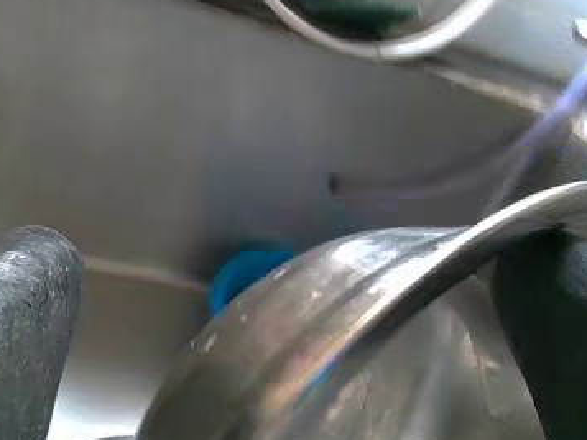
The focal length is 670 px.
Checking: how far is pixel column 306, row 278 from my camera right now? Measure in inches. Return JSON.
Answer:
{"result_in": 3.5}
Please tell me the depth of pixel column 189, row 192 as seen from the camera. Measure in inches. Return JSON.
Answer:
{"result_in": 18.4}
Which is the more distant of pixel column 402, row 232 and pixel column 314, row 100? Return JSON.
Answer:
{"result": "pixel column 314, row 100"}
